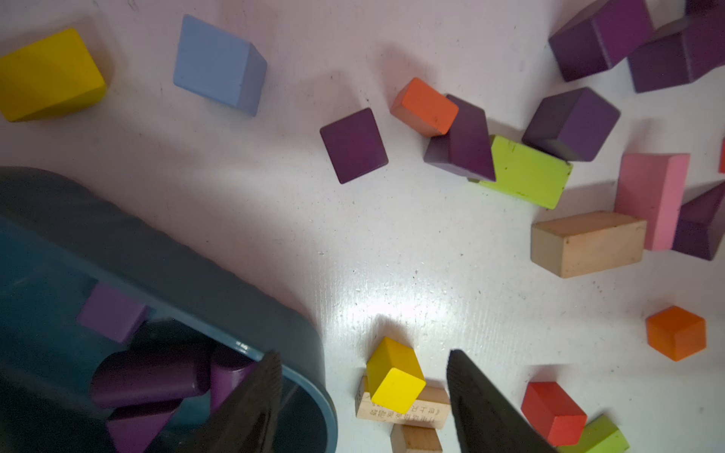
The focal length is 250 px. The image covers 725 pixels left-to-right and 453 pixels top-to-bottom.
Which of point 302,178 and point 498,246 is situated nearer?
point 302,178

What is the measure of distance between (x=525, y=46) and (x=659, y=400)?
0.340m

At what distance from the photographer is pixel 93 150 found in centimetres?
14.7

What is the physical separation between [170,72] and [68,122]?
0.207 feet

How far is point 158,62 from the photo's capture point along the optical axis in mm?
140

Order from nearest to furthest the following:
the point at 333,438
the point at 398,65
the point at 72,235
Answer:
the point at 72,235 → the point at 333,438 → the point at 398,65

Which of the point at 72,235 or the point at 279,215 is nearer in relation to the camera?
the point at 72,235

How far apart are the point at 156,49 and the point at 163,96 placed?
0.88 inches

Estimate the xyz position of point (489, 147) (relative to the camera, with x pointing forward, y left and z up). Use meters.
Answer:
(0.146, -0.073, 0.041)

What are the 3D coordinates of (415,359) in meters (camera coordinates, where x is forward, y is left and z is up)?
(0.193, -0.039, -0.098)

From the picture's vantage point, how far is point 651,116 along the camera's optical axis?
0.180 m

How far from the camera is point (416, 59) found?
0.154 m

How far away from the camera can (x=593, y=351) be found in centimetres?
22.5

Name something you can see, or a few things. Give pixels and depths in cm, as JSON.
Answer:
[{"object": "storage bin", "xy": [196, 266], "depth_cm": 14.7}]

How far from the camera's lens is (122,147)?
148 mm

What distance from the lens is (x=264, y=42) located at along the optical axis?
14.3cm

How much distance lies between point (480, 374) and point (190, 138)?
0.181 meters

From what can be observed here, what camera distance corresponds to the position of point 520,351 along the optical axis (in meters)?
0.217
